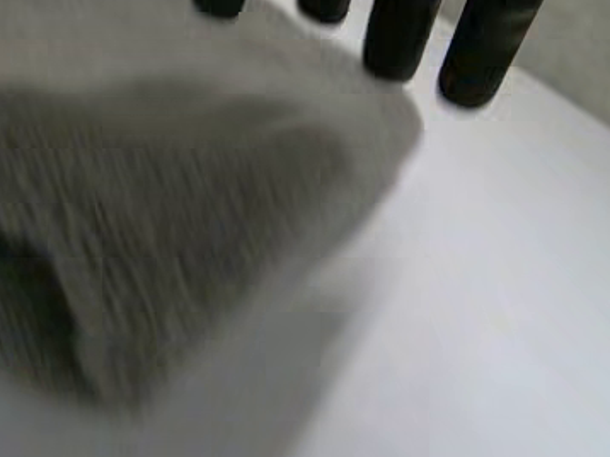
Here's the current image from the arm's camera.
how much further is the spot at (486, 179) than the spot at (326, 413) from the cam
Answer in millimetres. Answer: I'd say 187 mm.
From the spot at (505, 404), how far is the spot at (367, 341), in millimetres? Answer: About 80 mm, straight-line.
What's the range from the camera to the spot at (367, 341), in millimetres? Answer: The camera is 354 mm from the spot at (367, 341).
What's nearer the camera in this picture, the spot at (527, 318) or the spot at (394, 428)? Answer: Looks like the spot at (394, 428).
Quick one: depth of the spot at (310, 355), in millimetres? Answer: Depth: 332 mm.
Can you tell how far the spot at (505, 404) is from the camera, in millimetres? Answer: That's 367 mm.
